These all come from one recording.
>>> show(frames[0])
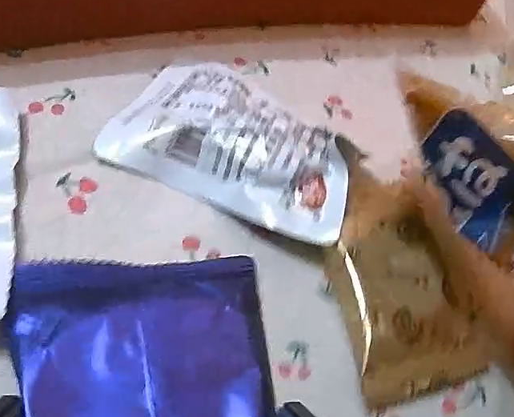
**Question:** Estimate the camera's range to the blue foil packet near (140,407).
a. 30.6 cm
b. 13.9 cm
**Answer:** b. 13.9 cm

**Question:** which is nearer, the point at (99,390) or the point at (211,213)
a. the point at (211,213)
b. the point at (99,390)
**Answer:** b. the point at (99,390)

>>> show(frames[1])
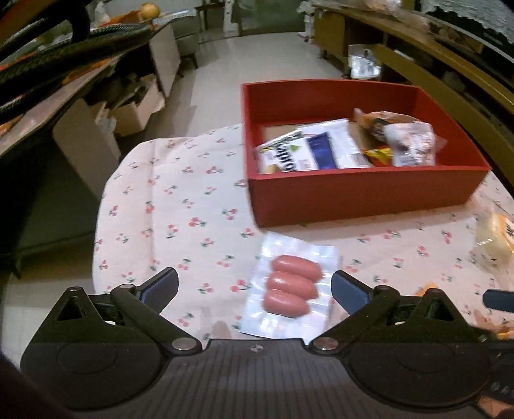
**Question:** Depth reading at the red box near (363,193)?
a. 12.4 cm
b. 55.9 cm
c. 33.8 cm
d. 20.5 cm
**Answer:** d. 20.5 cm

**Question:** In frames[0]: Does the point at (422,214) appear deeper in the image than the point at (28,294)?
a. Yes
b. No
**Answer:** a. Yes

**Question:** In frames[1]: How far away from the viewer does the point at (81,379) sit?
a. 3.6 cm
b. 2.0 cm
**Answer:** a. 3.6 cm

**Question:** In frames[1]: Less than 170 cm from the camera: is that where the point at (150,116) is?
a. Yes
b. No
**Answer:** a. Yes

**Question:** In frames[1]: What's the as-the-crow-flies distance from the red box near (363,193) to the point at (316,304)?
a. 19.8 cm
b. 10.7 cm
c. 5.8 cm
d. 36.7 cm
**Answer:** b. 10.7 cm

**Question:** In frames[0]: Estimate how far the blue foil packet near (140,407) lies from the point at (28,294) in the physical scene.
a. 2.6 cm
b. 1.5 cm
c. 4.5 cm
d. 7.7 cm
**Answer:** c. 4.5 cm

